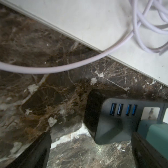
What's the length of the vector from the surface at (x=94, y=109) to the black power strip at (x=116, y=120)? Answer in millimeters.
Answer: 26 mm
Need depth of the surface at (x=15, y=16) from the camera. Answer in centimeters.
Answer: 7.9 cm
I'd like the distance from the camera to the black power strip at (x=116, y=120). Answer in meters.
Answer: 0.097 m
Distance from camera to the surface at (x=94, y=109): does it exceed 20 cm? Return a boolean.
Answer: False
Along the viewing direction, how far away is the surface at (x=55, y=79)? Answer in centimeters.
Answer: 9.8 cm
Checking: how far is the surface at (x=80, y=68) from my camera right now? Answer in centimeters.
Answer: 10.5 cm
